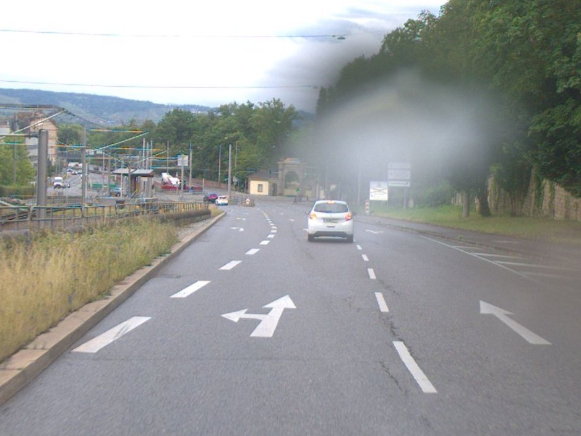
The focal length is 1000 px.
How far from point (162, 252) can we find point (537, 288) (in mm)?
9273

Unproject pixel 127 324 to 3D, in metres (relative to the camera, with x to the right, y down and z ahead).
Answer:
(-2.04, 1.27, 12.53)

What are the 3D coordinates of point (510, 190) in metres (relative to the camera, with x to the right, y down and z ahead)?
(11.94, -1.44, 54.33)

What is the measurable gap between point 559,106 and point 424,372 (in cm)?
3101

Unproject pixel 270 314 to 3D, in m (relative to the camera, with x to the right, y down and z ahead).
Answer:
(-0.28, 1.28, 13.99)

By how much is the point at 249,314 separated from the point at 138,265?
19.6 feet

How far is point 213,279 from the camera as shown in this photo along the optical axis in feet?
65.0

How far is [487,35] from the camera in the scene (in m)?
36.1

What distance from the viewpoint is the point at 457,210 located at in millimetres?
68417

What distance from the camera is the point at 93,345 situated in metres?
10.7

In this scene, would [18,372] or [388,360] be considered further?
[388,360]

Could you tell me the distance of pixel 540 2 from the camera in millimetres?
33811

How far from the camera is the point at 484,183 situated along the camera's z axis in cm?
5769

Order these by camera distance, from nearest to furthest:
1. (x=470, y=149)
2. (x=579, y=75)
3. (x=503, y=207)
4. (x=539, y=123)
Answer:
(x=579, y=75), (x=539, y=123), (x=470, y=149), (x=503, y=207)

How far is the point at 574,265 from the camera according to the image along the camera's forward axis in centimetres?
2450

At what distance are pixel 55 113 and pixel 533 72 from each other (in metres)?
21.1

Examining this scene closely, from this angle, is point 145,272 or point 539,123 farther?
point 539,123

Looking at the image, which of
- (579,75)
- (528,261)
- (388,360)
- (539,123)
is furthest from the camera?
(539,123)

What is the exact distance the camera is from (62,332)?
427 inches

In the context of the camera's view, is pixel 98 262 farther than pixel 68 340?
Yes

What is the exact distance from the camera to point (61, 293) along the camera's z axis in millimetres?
12161

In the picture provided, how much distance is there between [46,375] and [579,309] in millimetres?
9077

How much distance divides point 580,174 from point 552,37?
5.11 meters
